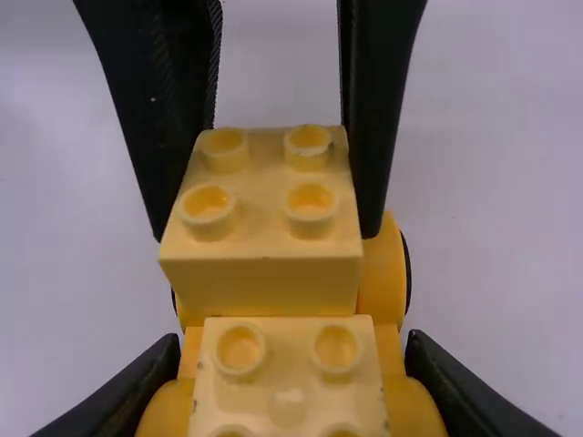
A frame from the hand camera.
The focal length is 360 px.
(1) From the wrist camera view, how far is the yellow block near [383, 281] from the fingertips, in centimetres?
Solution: 3.1
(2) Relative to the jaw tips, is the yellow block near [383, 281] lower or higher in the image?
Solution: higher
